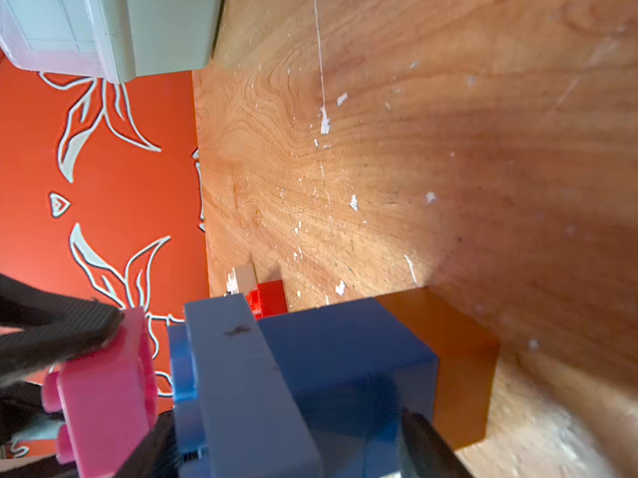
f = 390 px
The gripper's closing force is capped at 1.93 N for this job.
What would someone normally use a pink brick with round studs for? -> It is normally used for snapping together with other bricks to build toy models.
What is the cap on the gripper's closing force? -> The closing force is capped at 1.93 N.
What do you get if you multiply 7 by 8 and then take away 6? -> You get 50, because 56 minus 6 is 50.
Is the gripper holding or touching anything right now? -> Yes, toy building bricks.
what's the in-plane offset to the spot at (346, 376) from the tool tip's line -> 13 millimetres right; 16 millimetres up
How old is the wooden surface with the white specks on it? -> I can't tell its age from a photo.
